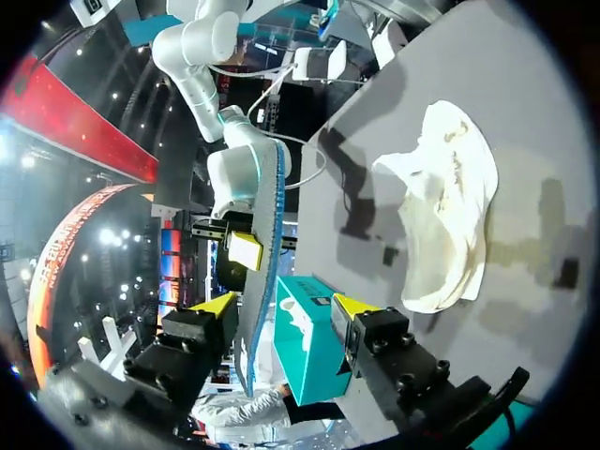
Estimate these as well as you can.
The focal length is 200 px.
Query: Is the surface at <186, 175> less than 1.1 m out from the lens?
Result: no
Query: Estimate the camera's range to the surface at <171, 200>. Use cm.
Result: 205.2 cm
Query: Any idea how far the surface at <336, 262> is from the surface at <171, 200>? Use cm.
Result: 220.8 cm
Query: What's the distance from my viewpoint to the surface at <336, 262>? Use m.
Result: 0.591 m
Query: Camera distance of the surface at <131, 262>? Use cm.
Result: 430.0 cm
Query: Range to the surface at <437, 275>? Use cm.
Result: 17.7 cm
